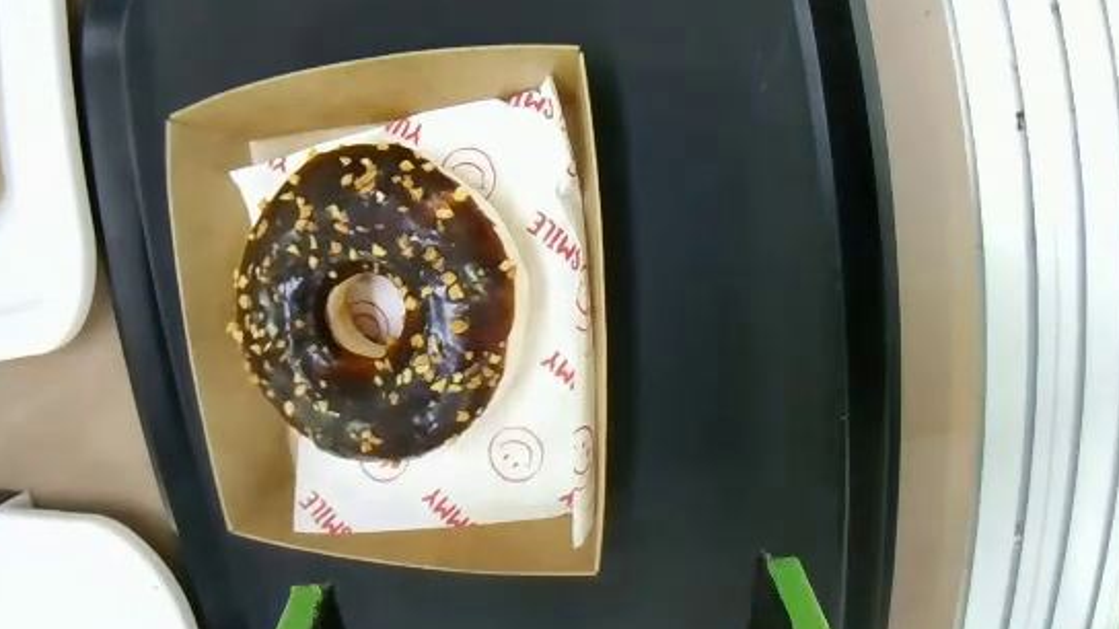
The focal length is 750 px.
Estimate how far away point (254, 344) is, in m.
0.217
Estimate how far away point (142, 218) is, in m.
0.265
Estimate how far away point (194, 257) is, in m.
0.224
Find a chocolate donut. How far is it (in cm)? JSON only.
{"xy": [371, 210], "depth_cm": 19.7}
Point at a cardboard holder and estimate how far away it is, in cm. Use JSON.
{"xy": [379, 89], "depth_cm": 20.2}
